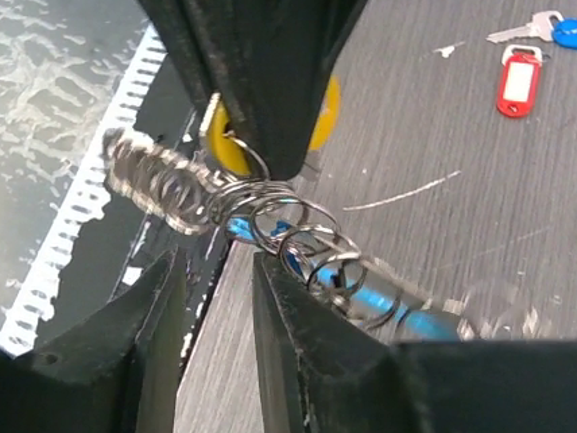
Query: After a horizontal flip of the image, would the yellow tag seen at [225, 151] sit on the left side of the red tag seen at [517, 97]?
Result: no
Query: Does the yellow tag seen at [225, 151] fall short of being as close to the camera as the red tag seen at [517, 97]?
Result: no
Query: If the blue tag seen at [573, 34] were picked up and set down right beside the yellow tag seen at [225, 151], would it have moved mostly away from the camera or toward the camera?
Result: toward the camera
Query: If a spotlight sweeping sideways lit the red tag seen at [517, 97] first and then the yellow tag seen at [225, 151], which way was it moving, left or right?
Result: left
